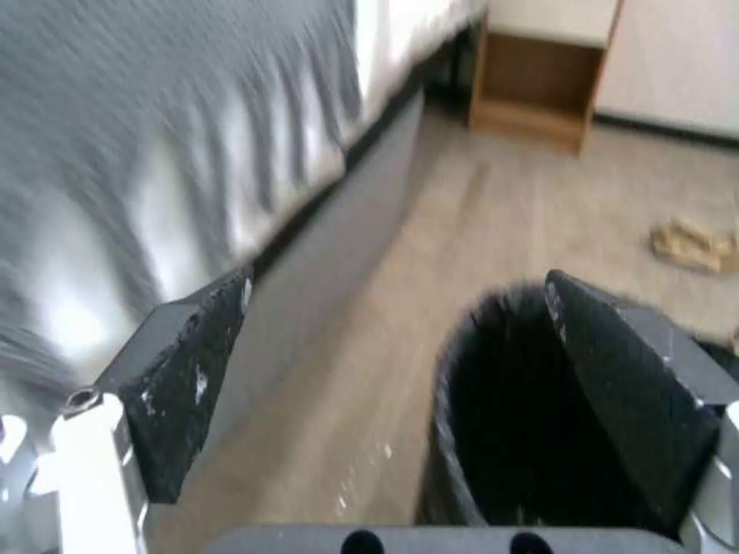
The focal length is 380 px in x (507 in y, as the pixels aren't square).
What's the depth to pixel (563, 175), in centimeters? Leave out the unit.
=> 116.7
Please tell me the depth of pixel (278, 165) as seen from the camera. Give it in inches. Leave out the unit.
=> 12.4
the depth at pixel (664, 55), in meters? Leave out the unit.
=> 1.313
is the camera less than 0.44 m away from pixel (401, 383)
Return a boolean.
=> false
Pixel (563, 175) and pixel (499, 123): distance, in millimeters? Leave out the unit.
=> 285
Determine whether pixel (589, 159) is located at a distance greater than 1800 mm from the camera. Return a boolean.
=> false
